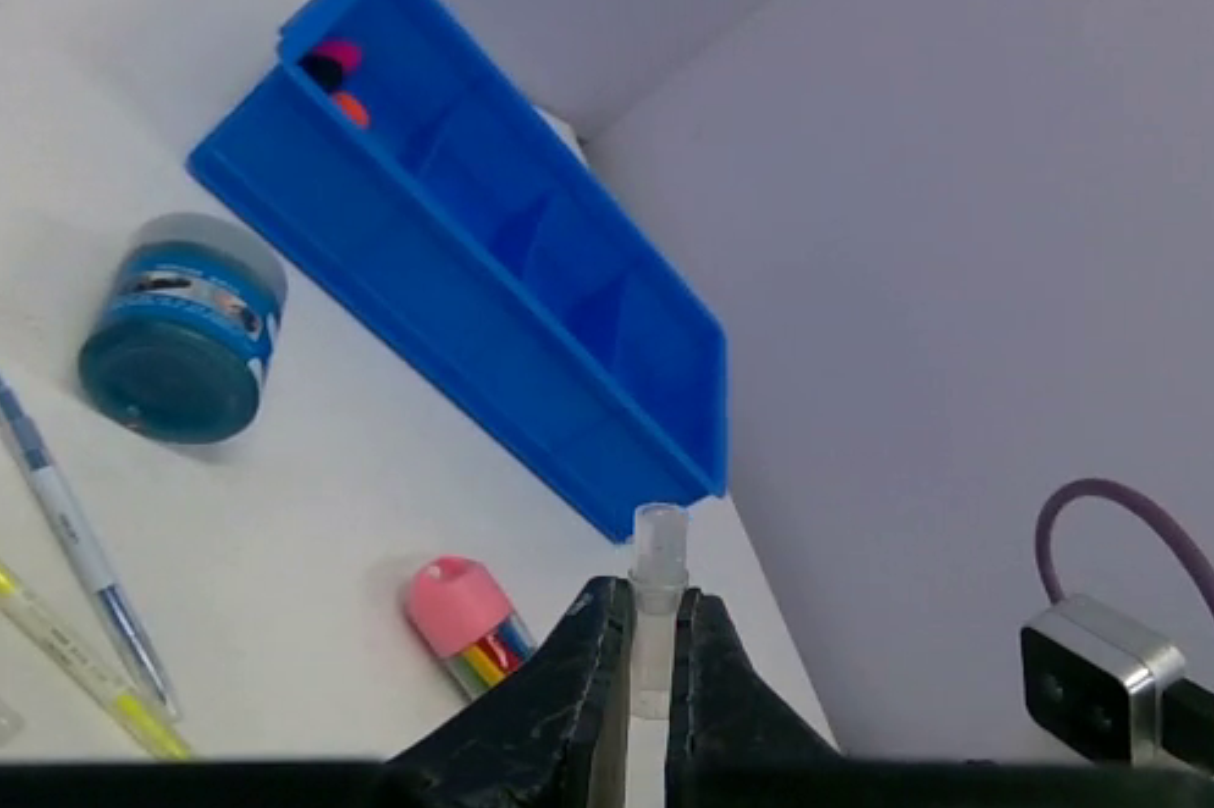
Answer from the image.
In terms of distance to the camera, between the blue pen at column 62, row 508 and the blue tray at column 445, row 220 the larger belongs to the blue tray.
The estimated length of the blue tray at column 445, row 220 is 0.335 meters.
